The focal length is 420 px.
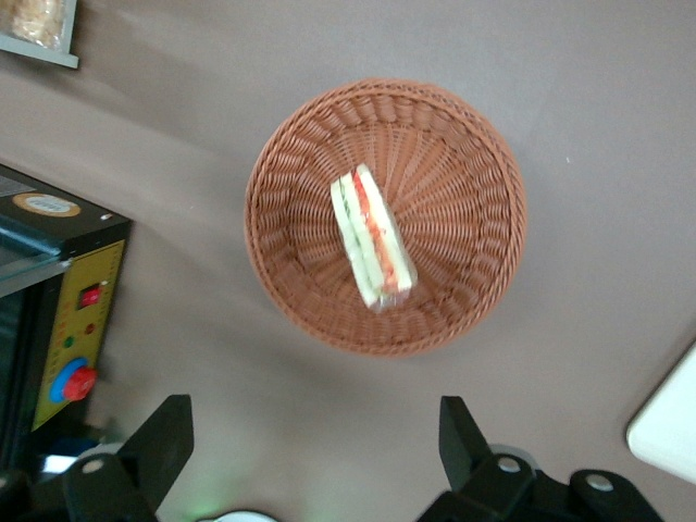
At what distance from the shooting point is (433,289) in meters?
0.494

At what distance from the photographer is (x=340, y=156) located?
0.463m

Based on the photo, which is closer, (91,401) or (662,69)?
(662,69)

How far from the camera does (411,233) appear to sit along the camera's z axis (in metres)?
0.477

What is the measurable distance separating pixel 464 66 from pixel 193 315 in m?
0.441

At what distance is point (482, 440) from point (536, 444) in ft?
1.713

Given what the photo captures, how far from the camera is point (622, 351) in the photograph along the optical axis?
0.510 m

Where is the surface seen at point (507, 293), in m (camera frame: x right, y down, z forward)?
(0.187, 0.032, 0.503)

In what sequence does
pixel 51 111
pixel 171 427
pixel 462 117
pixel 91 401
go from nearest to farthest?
pixel 171 427 → pixel 462 117 → pixel 51 111 → pixel 91 401

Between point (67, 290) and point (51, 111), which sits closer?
point (67, 290)

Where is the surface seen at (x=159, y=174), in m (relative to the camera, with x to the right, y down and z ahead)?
(-0.230, -0.110, 0.503)

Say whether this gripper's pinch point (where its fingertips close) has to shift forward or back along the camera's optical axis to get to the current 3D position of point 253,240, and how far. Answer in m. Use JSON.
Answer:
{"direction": "forward", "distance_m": 0.296}

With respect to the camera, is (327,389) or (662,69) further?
(327,389)

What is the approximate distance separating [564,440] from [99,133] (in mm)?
699

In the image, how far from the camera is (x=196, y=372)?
0.577m

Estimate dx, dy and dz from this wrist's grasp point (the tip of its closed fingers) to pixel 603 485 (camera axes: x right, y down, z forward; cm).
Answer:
(6.8, -0.4, -7.1)

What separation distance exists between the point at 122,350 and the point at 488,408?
0.501 m

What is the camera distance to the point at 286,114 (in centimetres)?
47.0

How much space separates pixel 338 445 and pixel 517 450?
24.1 cm

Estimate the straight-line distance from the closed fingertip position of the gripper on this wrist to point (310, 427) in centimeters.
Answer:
45.7

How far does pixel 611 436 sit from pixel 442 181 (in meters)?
0.403

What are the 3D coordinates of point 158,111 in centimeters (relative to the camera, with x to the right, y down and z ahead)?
(-22.2, -17.9, 48.2)

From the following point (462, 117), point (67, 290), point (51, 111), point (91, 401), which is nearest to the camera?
point (462, 117)

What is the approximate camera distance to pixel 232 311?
54.6cm

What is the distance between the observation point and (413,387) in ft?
1.809

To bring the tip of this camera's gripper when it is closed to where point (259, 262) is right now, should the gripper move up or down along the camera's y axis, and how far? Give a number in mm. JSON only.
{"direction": "up", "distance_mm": 57}

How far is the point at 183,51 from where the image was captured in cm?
46.2
